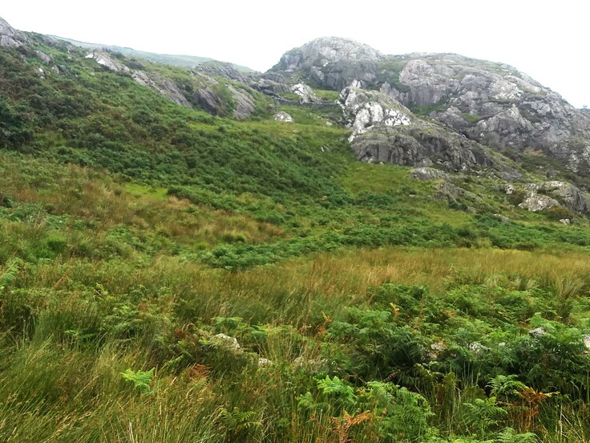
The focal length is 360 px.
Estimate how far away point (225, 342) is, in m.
4.145
